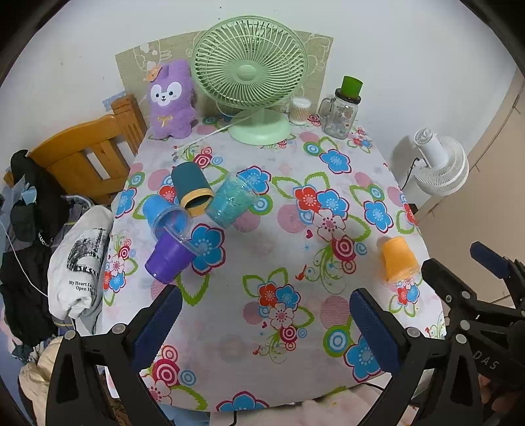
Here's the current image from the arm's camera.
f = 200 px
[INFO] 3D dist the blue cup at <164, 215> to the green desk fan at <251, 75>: 28.5cm
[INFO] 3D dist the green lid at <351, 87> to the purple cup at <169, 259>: 55.5cm
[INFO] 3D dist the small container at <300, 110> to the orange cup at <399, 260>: 46.2cm
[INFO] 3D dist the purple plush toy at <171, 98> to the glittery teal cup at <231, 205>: 35.0cm
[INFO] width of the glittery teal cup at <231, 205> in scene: 8.5cm
